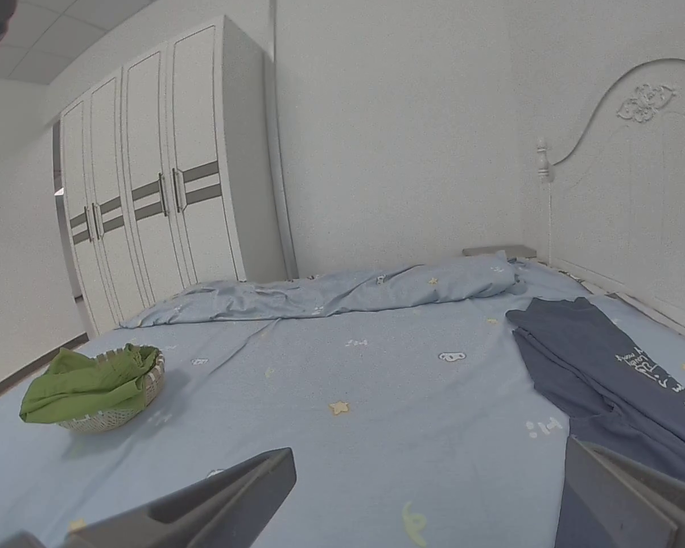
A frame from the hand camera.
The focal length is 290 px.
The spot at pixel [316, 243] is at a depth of 204 cm.
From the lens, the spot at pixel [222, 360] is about 70 cm away.
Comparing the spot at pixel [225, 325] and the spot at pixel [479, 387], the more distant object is the spot at pixel [225, 325].
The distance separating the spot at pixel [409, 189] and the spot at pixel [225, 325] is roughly 135 cm.
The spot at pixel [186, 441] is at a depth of 41 cm.
